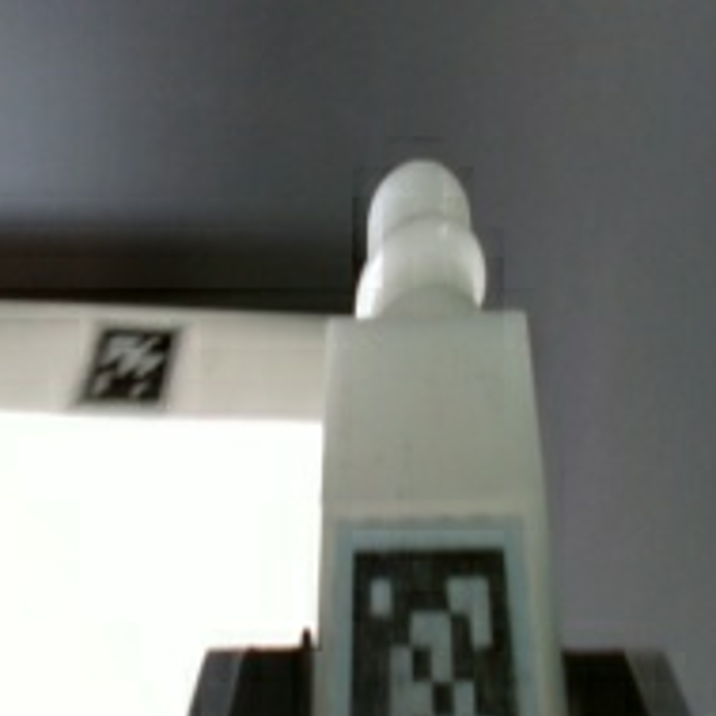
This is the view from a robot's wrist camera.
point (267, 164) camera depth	16.6 cm.
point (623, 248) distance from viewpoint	18.0 cm.
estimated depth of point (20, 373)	16.1 cm.
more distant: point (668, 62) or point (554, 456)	Point (554, 456).
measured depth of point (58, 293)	17.4 cm.
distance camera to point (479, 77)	16.3 cm.
